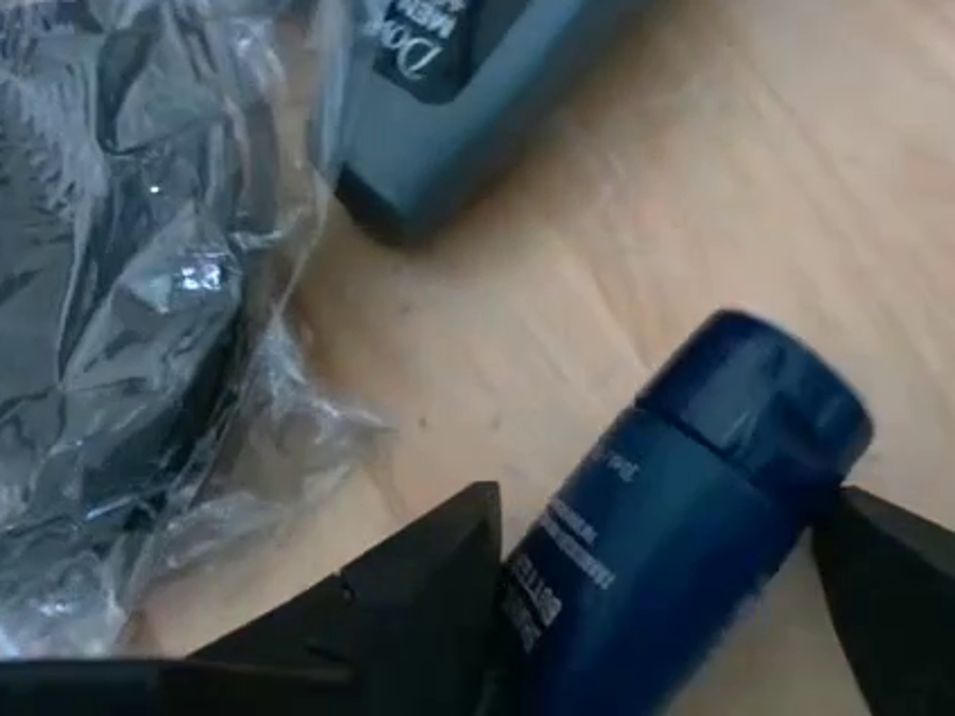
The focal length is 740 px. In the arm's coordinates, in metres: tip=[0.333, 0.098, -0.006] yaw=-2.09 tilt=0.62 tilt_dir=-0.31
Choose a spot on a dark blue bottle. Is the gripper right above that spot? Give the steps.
Dark blue bottle: at (682, 518)
Going straight down, the gripper lands at: (652, 512)
Error right in the picture ≈ 0.005 m
Error up in the picture ≈ -0.003 m
Picture right, in the arm's axes = (cos(yaw), sin(yaw)) = (cos(-2.09), sin(-2.09)) = (-0.496, -0.868)
Picture up, in the arm's axes = (-sin(yaw), cos(yaw)) = (0.868, -0.496)
Move = error right × picture right + error up × picture up = 0.005 × (-0.496, -0.868) + (-0.003) × (0.868, -0.496) = (-0.005, -0.003) m
Target = tip + move = (0.333, 0.098) + (-0.005, -0.003) = (0.328, 0.095) m
Distance to move = √((-0.005)² + (-0.003)²) = 0.006 m
Lined up (within 0.02 m)? 0.006 < 0.02, so yes
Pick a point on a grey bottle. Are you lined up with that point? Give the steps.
Grey bottle: at (470, 68)
Going straight down, the gripper lands at: (652, 512)
Error right in the picture ≈ -0.025 m
Error up in the picture ≈ 0.066 m
Picture right, in the arm's axes = (cos(yaw), sin(yaw)) = (cos(-2.09), sin(-2.09)) = (-0.496, -0.868)
Picture up, in the arm's axes = (-sin(yaw), cos(yaw)) = (0.868, -0.496)
Move = error right × picture right + error up × picture up = -0.025 × (-0.496, -0.868) + 0.066 × (0.868, -0.496) = (0.070, -0.011) m
Target = tip + move = (0.333, 0.098) + (0.070, -0.011) = (0.403, 0.087) m
Distance to move = √(0.070² + (-0.011)²) = 0.071 m
Lined up (within 0.02 m)? 0.071 ≥ 0.02, so no
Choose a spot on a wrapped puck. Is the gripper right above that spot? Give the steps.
Wrapped puck: at (41, 272)
Going straight down, the gripper lands at: (652, 512)
Error right in the picture ≈ -0.087 m
Error up in the picture ≈ 0.034 m
Picture right, in the arm's axes = (cos(yaw), sin(yaw)) = (cos(-2.09), sin(-2.09)) = (-0.496, -0.868)
Picture up, in the arm's axes = (-sin(yaw), cos(yaw)) = (0.868, -0.496)
Move = error right × picture right + error up × picture up = -0.087 × (-0.496, -0.868) + 0.034 × (0.868, -0.496) = (0.073, 0.059) m
Target = tip + move = (0.333, 0.098) + (0.073, 0.059) = (0.406, 0.157) m
Distance to move = √(0.073² + 0.059²) = 0.094 m
Lined up (within 0.02 m)? 0.094 ≥ 0.02, so no
